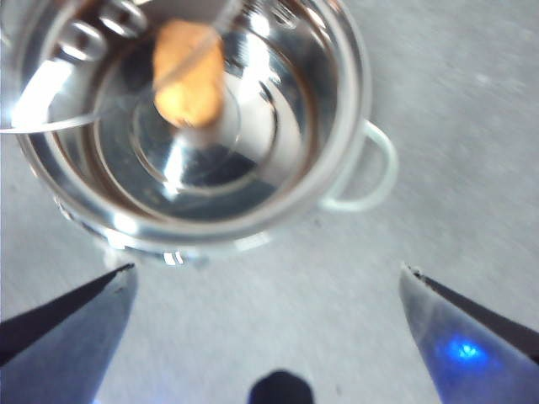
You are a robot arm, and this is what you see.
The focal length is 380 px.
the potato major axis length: 8 cm
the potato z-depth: 27 cm
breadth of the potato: 5 cm
